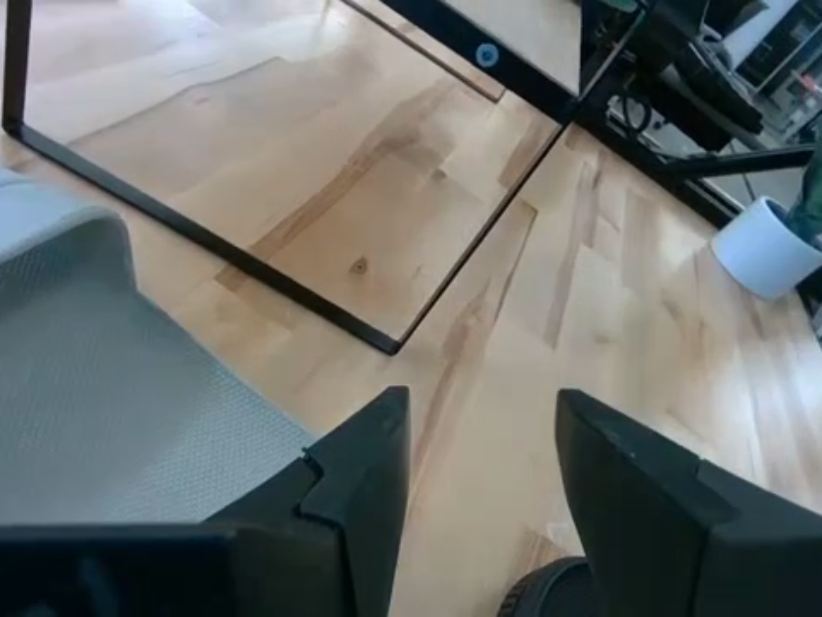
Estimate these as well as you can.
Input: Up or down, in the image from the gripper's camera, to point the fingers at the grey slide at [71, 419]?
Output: down
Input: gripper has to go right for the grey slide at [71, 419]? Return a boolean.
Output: false
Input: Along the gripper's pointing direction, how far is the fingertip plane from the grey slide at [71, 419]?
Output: roughly 1.8 inches
